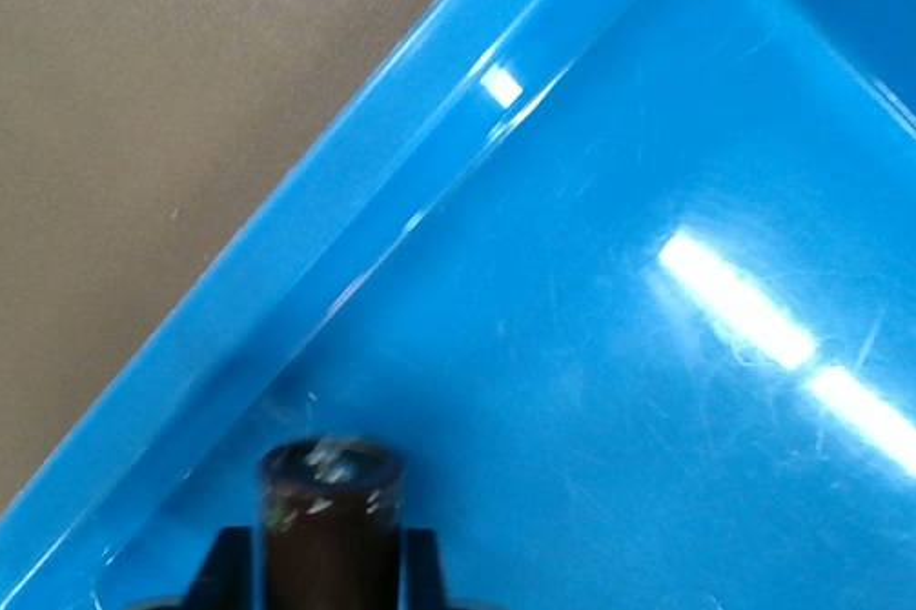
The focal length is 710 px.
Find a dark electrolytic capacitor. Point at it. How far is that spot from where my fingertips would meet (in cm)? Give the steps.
Where the fingertips would meet: at (325, 593), depth: about 16.4 cm
Dark electrolytic capacitor: at (330, 490), depth: about 12.9 cm
Ahead = object depth - fingertip depth = 12.9 - 16.4 = -3.5 cm
Right of the fingertips: about 0.3 cm
Down from the fingertips: about -3.2 cm
Total distance = sqrt(ahead^2 + right^2 + down^2) = sqrt((-3.5)^2 + 0.3^2 + (-3.2)^2) = 4.8 cm
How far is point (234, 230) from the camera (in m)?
0.16
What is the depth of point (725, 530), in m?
0.16
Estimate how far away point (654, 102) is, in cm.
14.3
